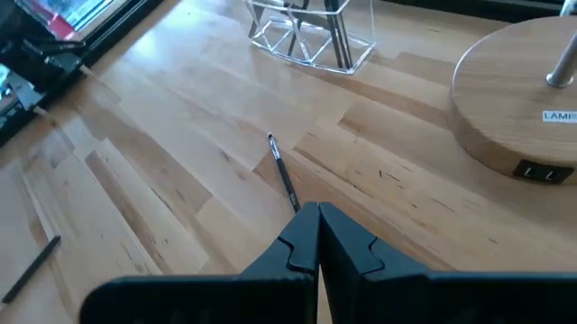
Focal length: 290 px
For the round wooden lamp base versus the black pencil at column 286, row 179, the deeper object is the black pencil.
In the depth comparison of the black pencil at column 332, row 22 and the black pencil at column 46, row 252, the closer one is the black pencil at column 332, row 22.
